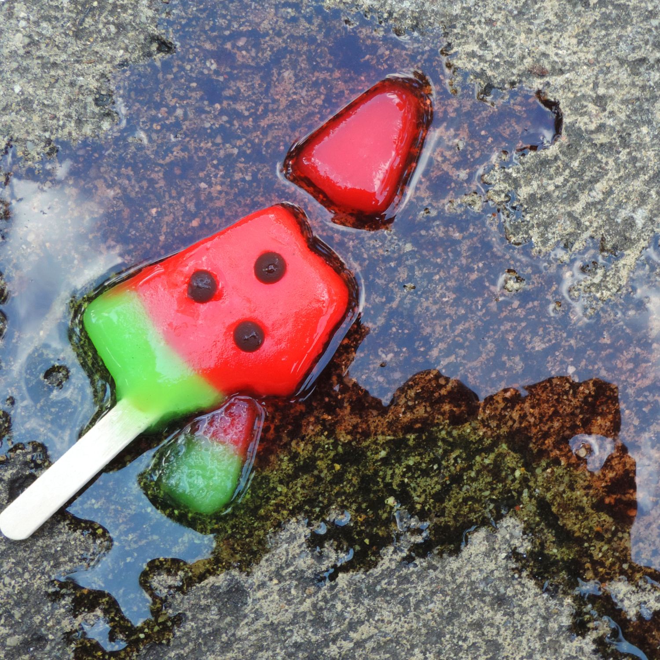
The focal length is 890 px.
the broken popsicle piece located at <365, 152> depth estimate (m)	0.245
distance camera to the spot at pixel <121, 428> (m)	0.238
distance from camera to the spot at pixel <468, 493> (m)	0.252
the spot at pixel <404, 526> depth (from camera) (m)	0.251
